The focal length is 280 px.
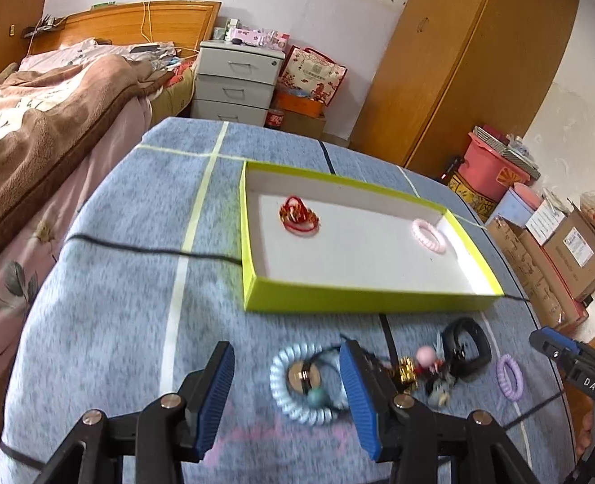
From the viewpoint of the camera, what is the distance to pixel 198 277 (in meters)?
0.182

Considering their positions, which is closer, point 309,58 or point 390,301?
point 390,301

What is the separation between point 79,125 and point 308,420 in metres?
0.681

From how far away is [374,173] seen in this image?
0.414 metres

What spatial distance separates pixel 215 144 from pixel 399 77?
1349 mm

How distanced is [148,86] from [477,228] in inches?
43.04

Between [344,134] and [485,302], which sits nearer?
[485,302]

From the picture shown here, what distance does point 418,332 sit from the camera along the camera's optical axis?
20.6cm

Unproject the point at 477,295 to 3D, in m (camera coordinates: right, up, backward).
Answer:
(0.174, -0.045, -0.221)

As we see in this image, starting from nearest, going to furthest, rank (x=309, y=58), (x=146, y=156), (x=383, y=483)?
(x=383, y=483) < (x=146, y=156) < (x=309, y=58)

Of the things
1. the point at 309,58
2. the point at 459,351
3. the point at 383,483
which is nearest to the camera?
the point at 383,483

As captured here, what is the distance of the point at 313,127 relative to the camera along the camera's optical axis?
1.590m

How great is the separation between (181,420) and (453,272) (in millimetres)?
319

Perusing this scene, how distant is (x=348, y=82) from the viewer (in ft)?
5.196

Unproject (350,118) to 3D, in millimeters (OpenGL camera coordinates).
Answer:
(370, 865, -1760)

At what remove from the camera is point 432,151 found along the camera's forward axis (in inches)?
42.36

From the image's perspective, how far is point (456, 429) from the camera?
59mm

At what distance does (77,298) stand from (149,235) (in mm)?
79

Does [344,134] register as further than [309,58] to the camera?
Yes

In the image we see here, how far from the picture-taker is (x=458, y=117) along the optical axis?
0.953 metres

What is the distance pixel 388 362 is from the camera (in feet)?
0.591

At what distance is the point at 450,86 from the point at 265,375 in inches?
47.39

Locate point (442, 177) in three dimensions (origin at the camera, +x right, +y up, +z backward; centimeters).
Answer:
(66.7, 31.4, -112.9)
